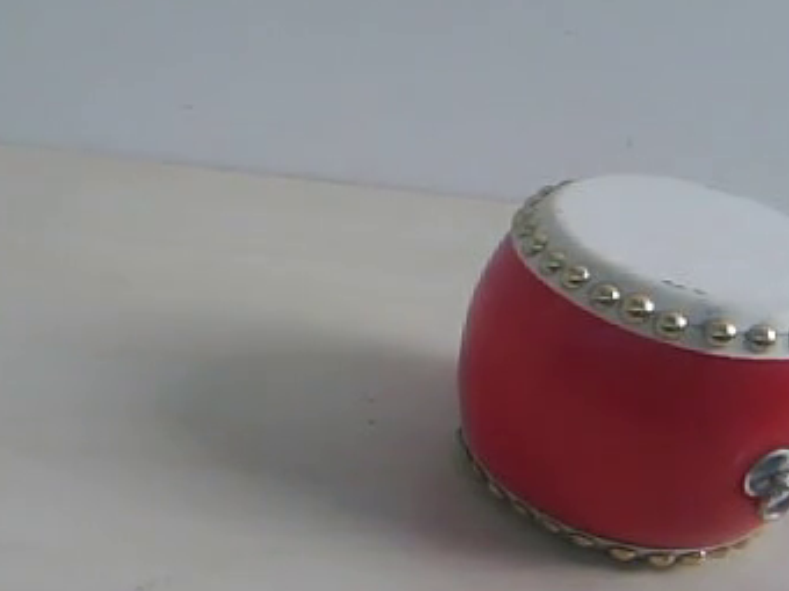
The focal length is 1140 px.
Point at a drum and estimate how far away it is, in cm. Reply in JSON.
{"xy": [662, 362], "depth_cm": 35.4}
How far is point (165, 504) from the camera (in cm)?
41.1
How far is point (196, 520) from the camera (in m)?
0.406
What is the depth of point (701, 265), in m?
0.365
